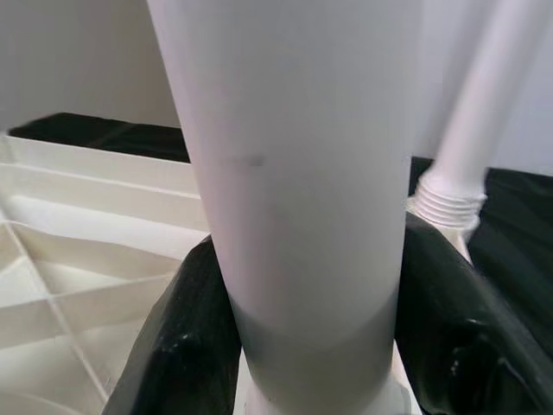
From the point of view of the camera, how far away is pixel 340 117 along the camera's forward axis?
0.164 ft

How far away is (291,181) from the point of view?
0.169 feet

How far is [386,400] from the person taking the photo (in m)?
0.077

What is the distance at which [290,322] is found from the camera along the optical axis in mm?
60

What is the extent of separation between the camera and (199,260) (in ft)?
0.233

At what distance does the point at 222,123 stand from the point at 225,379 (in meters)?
0.044

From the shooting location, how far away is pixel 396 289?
6.4 centimetres

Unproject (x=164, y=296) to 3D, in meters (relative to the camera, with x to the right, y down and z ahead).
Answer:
(-0.021, 0.018, 0.066)

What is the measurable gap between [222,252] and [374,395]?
4.5 cm

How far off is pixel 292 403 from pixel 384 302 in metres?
0.030

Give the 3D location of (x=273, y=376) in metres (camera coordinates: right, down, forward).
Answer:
(-0.001, 0.035, 0.070)

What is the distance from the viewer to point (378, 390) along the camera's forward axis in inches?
2.90

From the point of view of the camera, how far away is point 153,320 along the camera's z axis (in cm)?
6.1

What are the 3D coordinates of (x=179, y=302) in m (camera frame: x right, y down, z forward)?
(-0.017, 0.017, 0.062)

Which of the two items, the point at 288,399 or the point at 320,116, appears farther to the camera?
the point at 288,399

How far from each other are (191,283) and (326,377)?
0.102ft

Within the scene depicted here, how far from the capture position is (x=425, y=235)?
69mm

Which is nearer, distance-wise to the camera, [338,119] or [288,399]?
[338,119]
